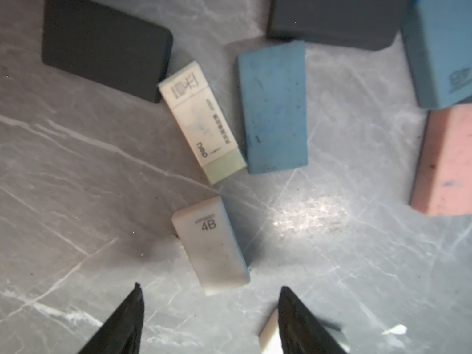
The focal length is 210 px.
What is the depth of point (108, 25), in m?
0.07
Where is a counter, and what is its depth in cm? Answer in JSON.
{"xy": [19, 192], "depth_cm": 10.4}
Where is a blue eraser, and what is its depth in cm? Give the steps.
Pixel: (274, 108)
Opposite edges: (242, 111), (306, 105)
Size in the image = √((306 - 242)² + (111 - 105)²) = 64 px
Actual size ≈ 2.5 cm
Distance = focal length · actual size / size in the image = 210 · 2.5 / 64 = 8.2 cm
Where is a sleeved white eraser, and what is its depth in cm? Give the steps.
Pixel: (201, 122)
Opposite edges: (183, 133), (222, 112)
Size in the image = √((222 - 183)² + (133 - 112)²) = 44 px
Actual size ≈ 1.7 cm
Distance = focal length · actual size / size in the image = 210 · 1.7 / 44 = 8.1 cm
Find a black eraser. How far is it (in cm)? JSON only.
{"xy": [106, 48], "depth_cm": 7.6}
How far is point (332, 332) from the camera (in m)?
0.12
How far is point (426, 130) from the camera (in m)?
0.09
